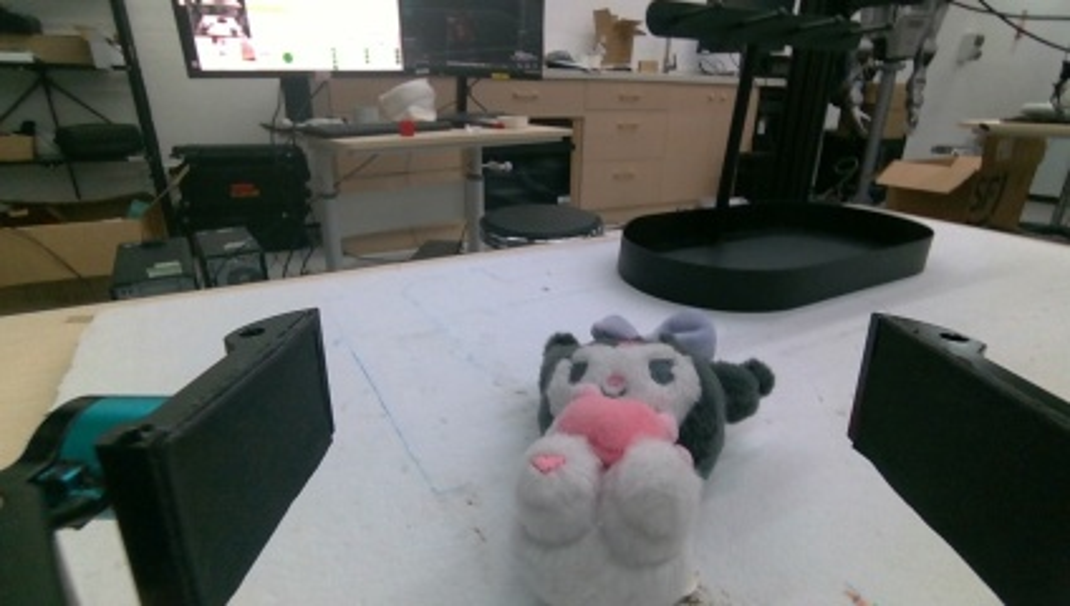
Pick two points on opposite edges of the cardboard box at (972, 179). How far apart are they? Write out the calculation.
Physical span ≈ 53.8 cm
Opposite edges: (885, 170), (1028, 185)
Apparent span = √((1028 - 885)² + (185 - 170)²) = 144 px
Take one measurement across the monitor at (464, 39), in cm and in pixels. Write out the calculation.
Physical span ≈ 48.7 cm
Opposite edges: (402, 39), (541, 39)
Apparent span = 541 - 402 = 139 px
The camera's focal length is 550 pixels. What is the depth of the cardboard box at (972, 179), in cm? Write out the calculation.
Depth = focal length · physical span / apparent span = 550 · 53.8 / 144 = 205.5 cm
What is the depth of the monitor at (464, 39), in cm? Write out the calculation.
Depth = focal length · physical span / apparent span = 550 · 48.7 / 139 = 192.7 cm
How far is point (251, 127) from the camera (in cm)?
269.7
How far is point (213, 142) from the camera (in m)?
2.635
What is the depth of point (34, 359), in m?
0.292
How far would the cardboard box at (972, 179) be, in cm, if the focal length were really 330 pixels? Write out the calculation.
Depth = focal length · physical span / apparent span = 330 · 53.8 / 144 = 123.3 cm
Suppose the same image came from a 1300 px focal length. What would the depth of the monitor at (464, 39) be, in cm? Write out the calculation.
Depth = focal length · physical span / apparent span = 1300 · 48.7 / 139 = 455.5 cm
